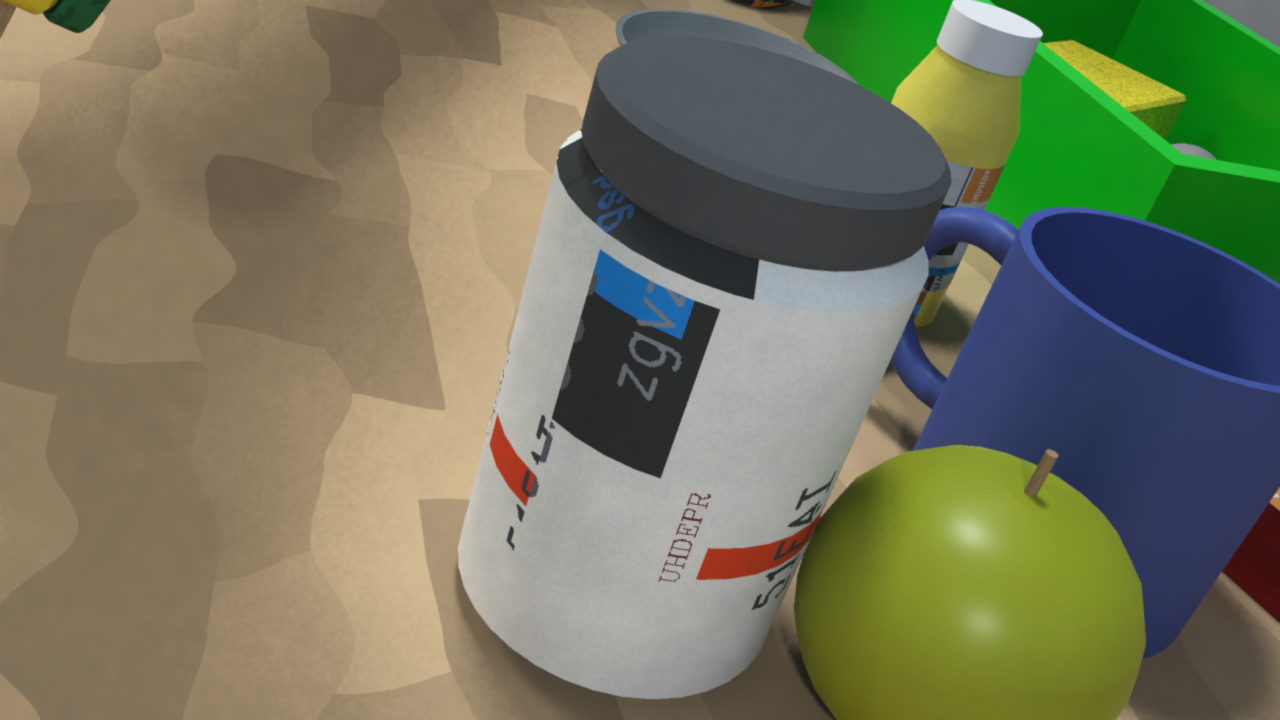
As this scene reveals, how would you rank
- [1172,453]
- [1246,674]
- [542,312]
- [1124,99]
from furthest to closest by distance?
[1124,99], [1246,674], [1172,453], [542,312]

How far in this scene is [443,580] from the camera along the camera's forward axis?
282 mm

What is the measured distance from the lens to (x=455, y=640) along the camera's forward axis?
10.55 inches

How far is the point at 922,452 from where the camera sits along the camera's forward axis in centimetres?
26.7

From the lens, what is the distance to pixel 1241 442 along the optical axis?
0.929 ft

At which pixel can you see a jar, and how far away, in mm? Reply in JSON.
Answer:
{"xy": [692, 359], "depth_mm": 217}

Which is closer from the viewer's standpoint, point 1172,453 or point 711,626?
point 711,626

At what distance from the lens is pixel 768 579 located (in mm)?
254

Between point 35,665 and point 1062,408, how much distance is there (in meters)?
0.22

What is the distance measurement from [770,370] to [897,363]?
16.4cm

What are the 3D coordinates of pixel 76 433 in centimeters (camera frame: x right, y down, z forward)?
(-12.7, 1.7, 28.9)

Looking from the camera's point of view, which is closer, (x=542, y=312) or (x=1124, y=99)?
(x=542, y=312)

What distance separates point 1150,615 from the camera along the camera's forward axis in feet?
1.03

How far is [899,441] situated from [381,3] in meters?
0.33

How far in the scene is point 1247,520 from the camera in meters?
0.30

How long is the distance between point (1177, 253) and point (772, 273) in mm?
182

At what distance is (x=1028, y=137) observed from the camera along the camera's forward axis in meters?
0.51

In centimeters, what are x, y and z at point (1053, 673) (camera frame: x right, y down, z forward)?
(7.6, 5.7, 23.4)
